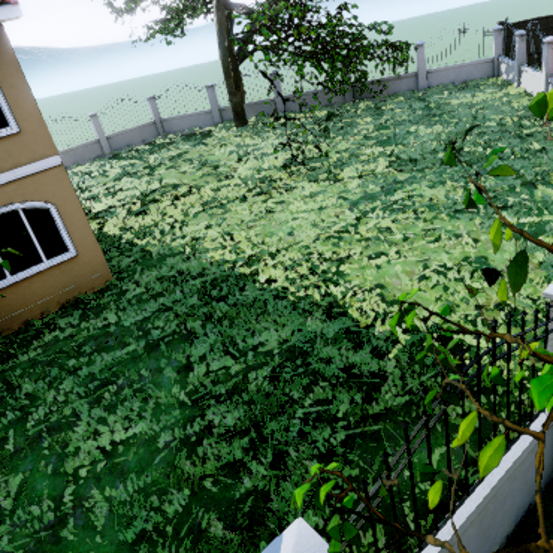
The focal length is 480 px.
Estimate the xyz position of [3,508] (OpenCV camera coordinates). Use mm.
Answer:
(-3824, 3260, 6923)

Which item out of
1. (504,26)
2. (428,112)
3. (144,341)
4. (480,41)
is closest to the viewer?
(144,341)

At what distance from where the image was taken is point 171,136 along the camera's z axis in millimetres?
27157

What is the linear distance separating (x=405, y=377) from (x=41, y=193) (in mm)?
8741

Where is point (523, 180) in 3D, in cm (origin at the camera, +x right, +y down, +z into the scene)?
(659, -257, 1248)

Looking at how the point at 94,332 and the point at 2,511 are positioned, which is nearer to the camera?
the point at 2,511

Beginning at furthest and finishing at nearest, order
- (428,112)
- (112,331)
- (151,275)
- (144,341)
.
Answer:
1. (428,112)
2. (151,275)
3. (112,331)
4. (144,341)

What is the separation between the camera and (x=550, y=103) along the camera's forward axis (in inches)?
67.3

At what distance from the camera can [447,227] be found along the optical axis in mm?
11150

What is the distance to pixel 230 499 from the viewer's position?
6430 mm

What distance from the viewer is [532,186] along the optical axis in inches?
477

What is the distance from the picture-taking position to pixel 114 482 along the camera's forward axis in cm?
692

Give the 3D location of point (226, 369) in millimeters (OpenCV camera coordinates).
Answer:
(-865, 1632, 8486)

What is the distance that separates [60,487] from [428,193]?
10797 millimetres

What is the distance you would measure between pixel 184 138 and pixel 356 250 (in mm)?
19254

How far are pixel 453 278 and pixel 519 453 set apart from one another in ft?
16.4

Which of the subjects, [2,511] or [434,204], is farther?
[434,204]

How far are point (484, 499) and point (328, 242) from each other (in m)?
8.06

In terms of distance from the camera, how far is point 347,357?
27.1 feet

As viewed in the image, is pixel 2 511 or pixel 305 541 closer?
pixel 305 541

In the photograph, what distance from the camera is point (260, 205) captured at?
49.1 ft

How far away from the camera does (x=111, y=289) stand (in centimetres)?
1218

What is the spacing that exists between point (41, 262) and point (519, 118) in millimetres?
15993
